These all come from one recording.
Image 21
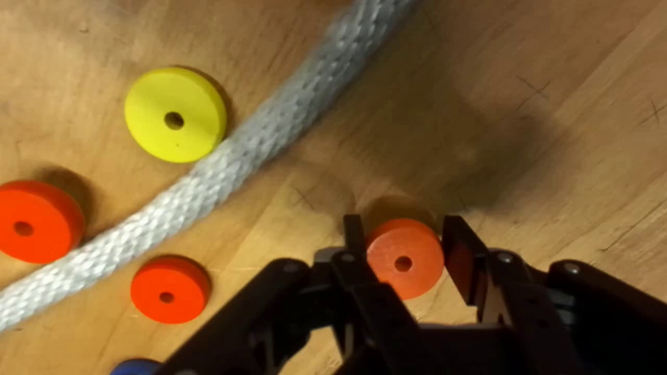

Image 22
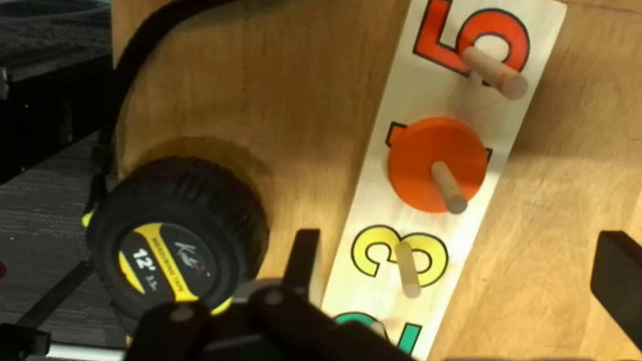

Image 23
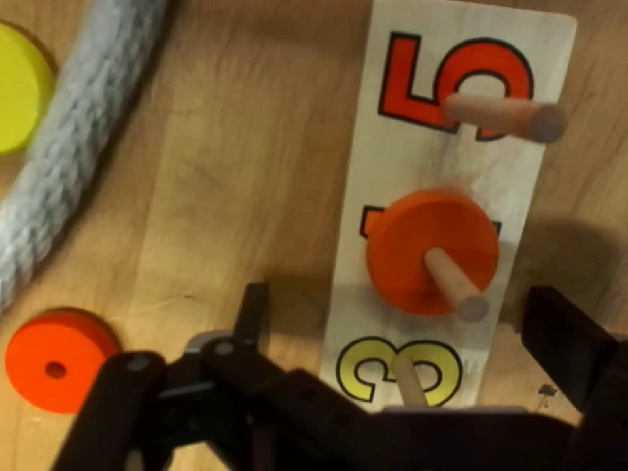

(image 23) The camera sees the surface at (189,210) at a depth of 154 millimeters.
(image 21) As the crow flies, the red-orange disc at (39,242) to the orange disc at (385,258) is 144 millimeters.
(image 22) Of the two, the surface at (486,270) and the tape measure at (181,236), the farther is the surface at (486,270).
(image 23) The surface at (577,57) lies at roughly 139 millimeters from the camera.
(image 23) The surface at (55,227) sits 144 millimeters from the camera.
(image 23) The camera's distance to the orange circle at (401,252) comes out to 138 millimeters.
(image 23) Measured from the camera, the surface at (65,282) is 161 millimeters away.
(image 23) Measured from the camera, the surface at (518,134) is 89 millimeters away.
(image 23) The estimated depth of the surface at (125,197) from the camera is 152 millimeters.
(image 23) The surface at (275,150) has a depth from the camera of 147 millimeters.
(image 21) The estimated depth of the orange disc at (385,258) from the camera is 166 millimeters.
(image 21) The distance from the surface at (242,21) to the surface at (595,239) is 188 millimeters.
